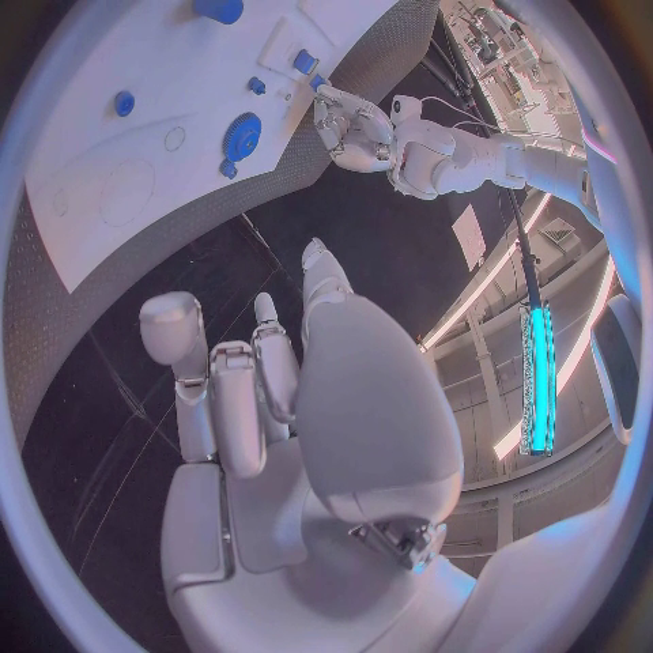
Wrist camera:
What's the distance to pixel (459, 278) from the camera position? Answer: ~99.6 cm
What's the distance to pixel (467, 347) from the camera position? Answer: ~229.0 cm
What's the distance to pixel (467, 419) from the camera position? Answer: ~211.8 cm
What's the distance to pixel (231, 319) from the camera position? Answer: ~79.6 cm
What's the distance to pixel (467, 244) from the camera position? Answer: ~92.3 cm
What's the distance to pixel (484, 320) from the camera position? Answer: ~238.3 cm
